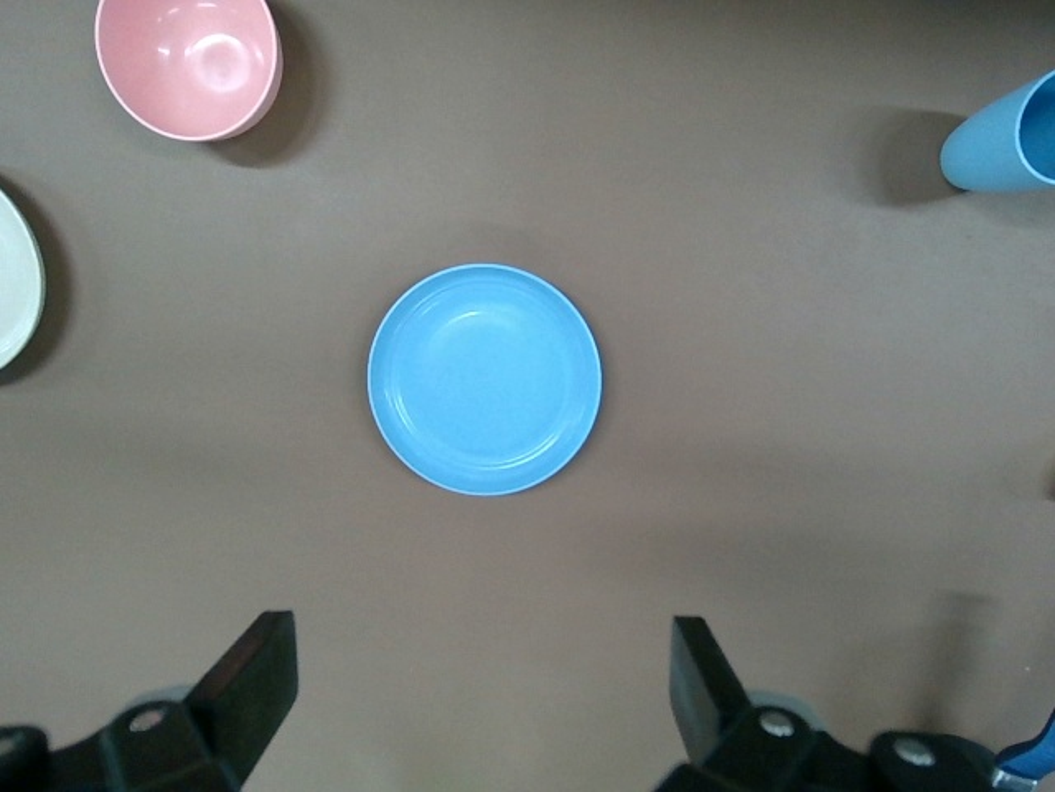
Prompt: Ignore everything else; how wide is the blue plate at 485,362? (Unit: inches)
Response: ~7.8 inches

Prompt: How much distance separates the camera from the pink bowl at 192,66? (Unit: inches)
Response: ~20.3 inches

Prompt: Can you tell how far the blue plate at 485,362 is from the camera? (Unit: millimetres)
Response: ~558 millimetres

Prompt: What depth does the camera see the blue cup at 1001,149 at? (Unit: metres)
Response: ~0.451 metres

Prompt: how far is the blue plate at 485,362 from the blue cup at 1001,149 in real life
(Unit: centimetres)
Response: ~41.7 centimetres

